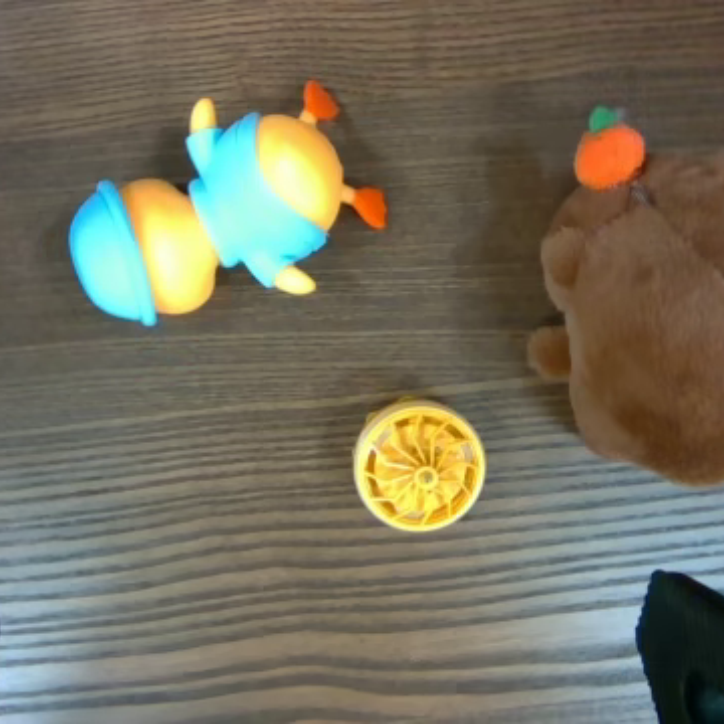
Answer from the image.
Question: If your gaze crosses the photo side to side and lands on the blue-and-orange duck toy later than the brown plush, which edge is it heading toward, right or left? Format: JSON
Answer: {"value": "left"}

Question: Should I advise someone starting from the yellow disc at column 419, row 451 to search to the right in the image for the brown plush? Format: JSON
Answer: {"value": "yes"}

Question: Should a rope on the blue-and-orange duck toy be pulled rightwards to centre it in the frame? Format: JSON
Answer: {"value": "yes"}

